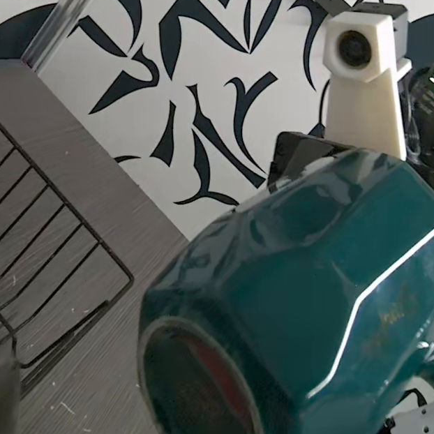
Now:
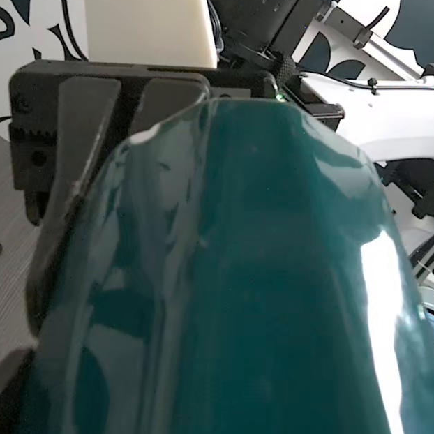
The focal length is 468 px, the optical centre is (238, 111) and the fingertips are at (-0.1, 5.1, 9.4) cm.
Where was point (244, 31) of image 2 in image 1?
out of view
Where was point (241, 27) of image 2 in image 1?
out of view
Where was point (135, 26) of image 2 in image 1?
[354, 123]
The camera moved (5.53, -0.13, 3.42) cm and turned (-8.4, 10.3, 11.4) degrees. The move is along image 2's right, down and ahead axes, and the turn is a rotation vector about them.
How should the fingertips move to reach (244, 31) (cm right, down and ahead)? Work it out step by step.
Match in image 1: out of view, so can't triangulate
Depth ≈ 23.7 cm
Right of the camera ≈ 0.3 cm
Down from the camera ≈ -3.8 cm
Offset = (right, down, depth) - fingertips = (0.3, -3.8, 23.7) - (-0.1, 5.1, 9.4) = (0.4, -8.9, 14.3) cm
Between the fingers? no
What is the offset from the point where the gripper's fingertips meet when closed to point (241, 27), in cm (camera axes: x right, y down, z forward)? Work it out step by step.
Match in image 1: out of view, so can't triangulate
Depth ≈ 23.6 cm
Right of the camera ≈ 0.2 cm
Down from the camera ≈ -3.9 cm
Offset = (right, down, depth) - fingertips = (0.2, -3.9, 23.6) - (-0.1, 5.1, 9.4) = (0.3, -9.0, 14.2) cm
Between the fingers? no
